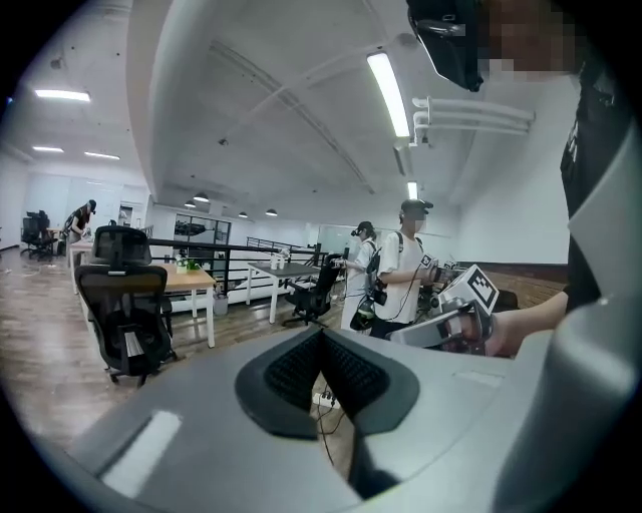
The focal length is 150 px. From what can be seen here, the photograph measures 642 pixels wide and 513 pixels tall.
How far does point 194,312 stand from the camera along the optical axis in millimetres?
1972

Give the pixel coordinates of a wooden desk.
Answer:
(187,280)

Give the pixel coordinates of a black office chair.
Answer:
[125,305]

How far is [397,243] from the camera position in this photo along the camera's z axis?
113.8 cm

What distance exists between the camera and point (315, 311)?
7.906 ft

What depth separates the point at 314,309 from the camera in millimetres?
2399

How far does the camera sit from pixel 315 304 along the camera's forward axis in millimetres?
2393

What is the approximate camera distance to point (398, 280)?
3.535ft
